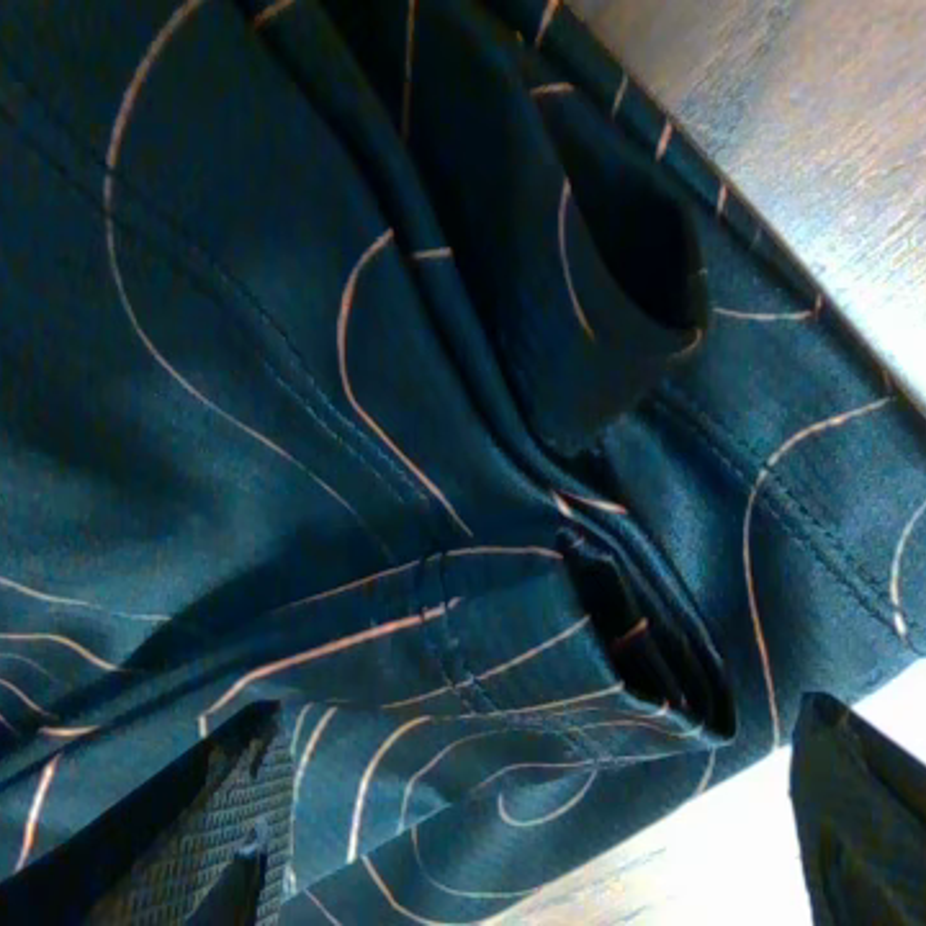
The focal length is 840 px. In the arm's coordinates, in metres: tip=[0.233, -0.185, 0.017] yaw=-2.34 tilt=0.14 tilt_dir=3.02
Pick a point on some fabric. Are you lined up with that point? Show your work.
Fabric: at (299, 384)
Going straight down, the gripper lands at: (520, 628)
Error right in the image ≈ -0.025 m
Error up in the image ≈ 0.036 m
Image right, in the arm's axes = (cos(yaw), sin(yaw)) = (cos(-2.34), sin(-2.34)) = (-0.696, -0.718)
Image up, in the arm's axes = (-sin(yaw), cos(yaw)) = (0.718, -0.696)
Move = error right × image right + error up × image up = -0.025 × (-0.696, -0.718) + 0.036 × (0.718, -0.696) = (0.043, -0.007) m
Goal = tip + move = (0.233, -0.185) + (0.043, -0.007) = (0.276, -0.192) m
Length of the move = √(0.043² + (-0.007)²) = 0.044 m
Lined up (within 0.02 m)? 0.044 ≥ 0.02, so no
